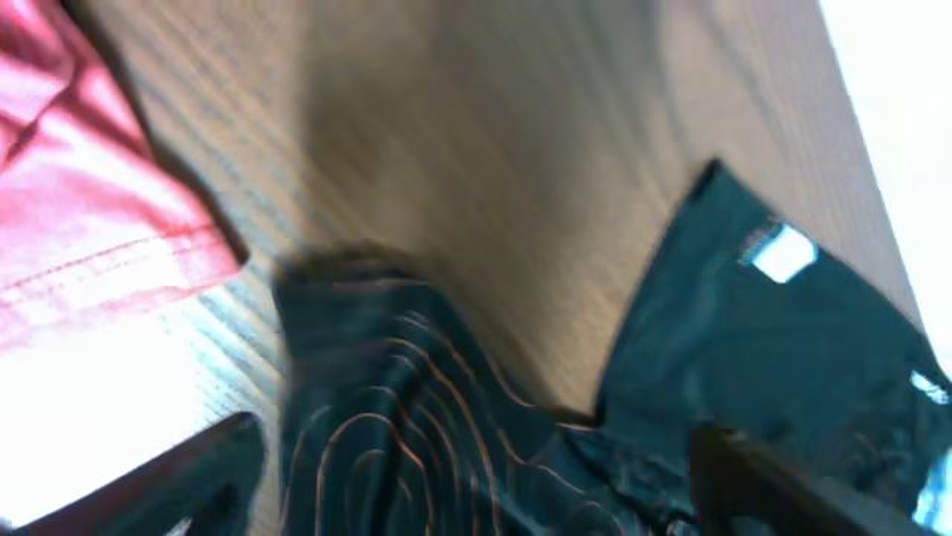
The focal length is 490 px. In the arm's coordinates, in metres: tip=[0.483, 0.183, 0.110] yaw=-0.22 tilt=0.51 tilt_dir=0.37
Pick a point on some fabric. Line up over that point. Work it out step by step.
Fabric: at (765, 349)
Spot straight below the gripper: (356, 301)
Offset right in the image ≈ 0.260 m
Offset up in the image ≈ -0.055 m
Image right, in the arm's axes = (cos(yaw), sin(yaw)) = (cos(-0.22), sin(-0.22)) = (0.976, -0.218)
Image up, in the arm's axes = (-sin(yaw), cos(yaw)) = (0.218, 0.976)
Move = offset right × image right + offset up × image up = 0.260 × (0.976, -0.218) + (-0.055) × (0.218, 0.976) = (0.242, -0.110) m
Target = tip + move = (0.483, 0.183) + (0.242, -0.110) = (0.725, 0.073) m
Distance to move = √(0.242² + (-0.110)²) = 0.266 m
Lined up before moving (within 0.02 m)? 0.266 ≥ 0.02, so no
